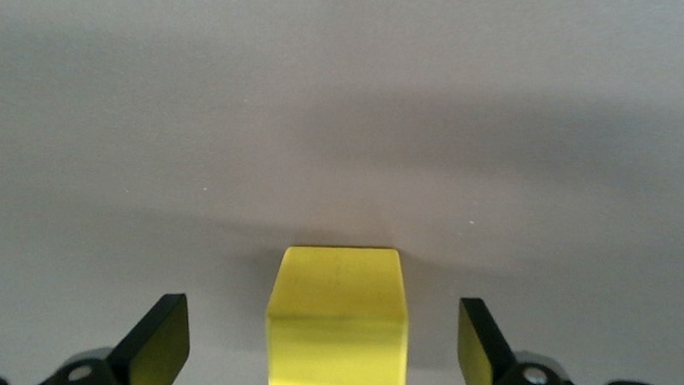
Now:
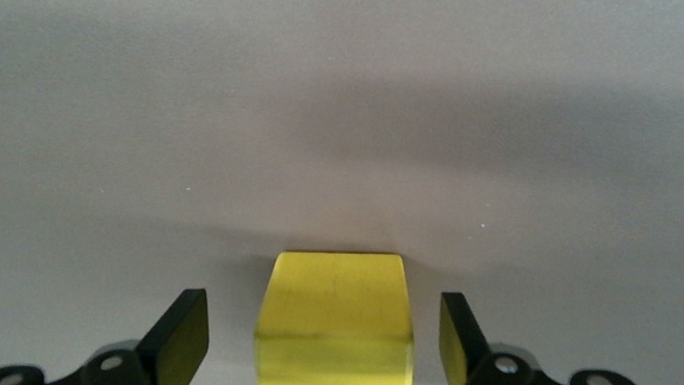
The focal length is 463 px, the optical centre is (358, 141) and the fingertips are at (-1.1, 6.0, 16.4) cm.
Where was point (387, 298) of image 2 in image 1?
[385, 286]
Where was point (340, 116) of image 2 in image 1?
[342, 123]
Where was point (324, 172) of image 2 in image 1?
[328, 173]
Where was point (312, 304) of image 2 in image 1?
[318, 291]
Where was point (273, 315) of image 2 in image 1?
[283, 300]
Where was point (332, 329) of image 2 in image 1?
[336, 312]
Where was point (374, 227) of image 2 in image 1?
[373, 224]
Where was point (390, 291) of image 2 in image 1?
[387, 280]
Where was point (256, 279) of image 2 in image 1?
[266, 270]
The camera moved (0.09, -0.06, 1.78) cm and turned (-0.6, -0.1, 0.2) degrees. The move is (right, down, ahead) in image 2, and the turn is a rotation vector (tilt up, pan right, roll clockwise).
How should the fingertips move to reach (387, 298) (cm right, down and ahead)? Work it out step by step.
Match in image 1: (385, 286)
Lens distortion: small
Corrected for the turn = (385, 286) rotated by (0.6, 0.1, -0.2) degrees = (386, 281)
Parallax in y = 281 − 298 = -17 px
Pixels from centre = 281 − 141 = 140 px
Depth = (focal length × move down − pixels from centre × move ahead) ÷ parallax = (463 × (-0.06) − 140 × 1.78) ÷ (-17) = (-27.78 − 249.2) ÷ (-17) = -276.98 ÷ (-17) = 16.3 cm
Right of the camera = (x − centre x) × depth ÷ focal length = (387 − 358) × 16.3 ÷ 463 = 1.0 cm
Down from the camera = (y − centre y) × depth ÷ focal length = (298 − 141) × 16.3 ÷ 463 = 5.5 cm
From the fingertips = (right, down, depth) − fingertips = (1.0, 5.5, 16.3) − (-1.1, 6.0, 16.4) = (2.1, -0.5, -0.1) cm
Between the fingers? maybe
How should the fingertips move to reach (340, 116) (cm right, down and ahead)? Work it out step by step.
Match in image 1: (342, 123)
Lens distortion: small
Corrected for the turn = (342, 123) rotated by (0.6, 0.1, -0.2) degrees = (343, 118)
Parallax in x = 343 − 340 = 3 px, too small to triangulate
Estimated depth ≈ 16.9 cm
Right of the camera = (x − centre x) × depth ÷ focal length = (340 − 358) × 16.9 ÷ 463 = -0.7 cm
Down from the camera = (y − centre y) × depth ÷ focal length = (116 − 141) × 16.9 ÷ 463 = -0.9 cm
From the fingertips = (right, down, depth) − fingertips = (-0.7, -0.9, 16.9) − (-1.1, 6.0, 16.4) = (0.4, -6.9, 0.5) cm
Between the fingers? no
